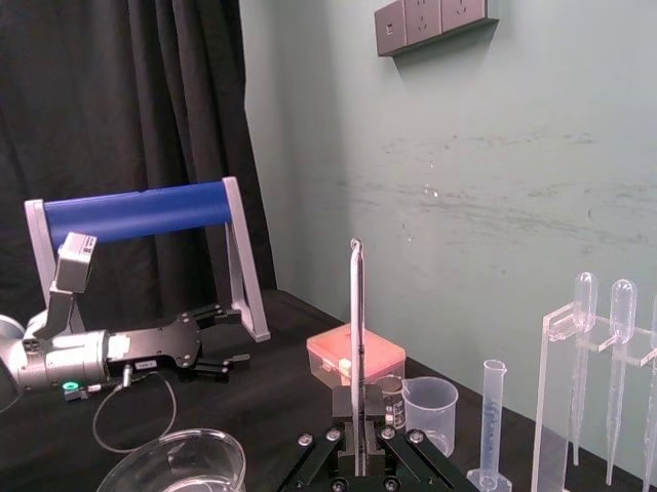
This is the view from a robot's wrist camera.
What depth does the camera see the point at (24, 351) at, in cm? 39.8 centimetres.
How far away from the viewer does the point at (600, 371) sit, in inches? 24.1 inches from the camera.
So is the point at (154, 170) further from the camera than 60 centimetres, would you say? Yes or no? Yes.
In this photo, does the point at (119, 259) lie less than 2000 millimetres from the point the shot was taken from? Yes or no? Yes.
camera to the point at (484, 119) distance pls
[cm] 70.6 centimetres from the camera.
